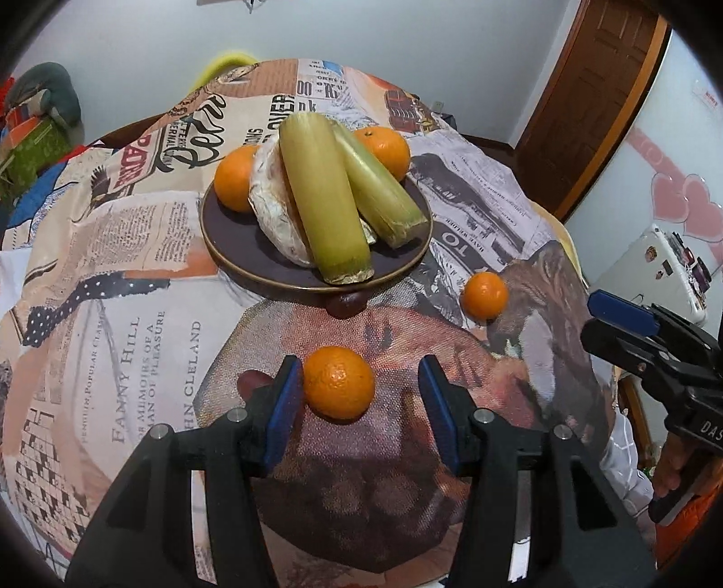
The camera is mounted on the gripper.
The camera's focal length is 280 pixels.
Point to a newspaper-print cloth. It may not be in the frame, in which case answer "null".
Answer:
(136, 317)
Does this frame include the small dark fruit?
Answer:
yes
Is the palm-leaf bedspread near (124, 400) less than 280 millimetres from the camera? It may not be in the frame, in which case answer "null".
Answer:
null
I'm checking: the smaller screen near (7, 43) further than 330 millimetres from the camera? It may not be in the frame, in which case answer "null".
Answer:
null
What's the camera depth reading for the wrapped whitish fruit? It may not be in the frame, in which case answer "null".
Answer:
roughly 161 millimetres
